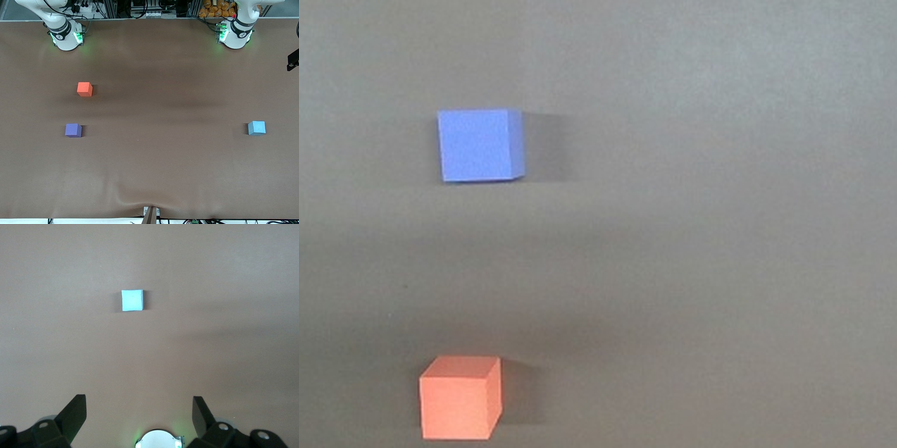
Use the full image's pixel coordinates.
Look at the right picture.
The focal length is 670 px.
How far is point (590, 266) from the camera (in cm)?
65.1
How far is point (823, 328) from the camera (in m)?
0.661
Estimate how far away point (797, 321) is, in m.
0.660
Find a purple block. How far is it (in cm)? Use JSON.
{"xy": [482, 145], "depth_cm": 57.1}
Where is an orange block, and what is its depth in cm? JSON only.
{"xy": [460, 396], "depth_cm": 61.3}
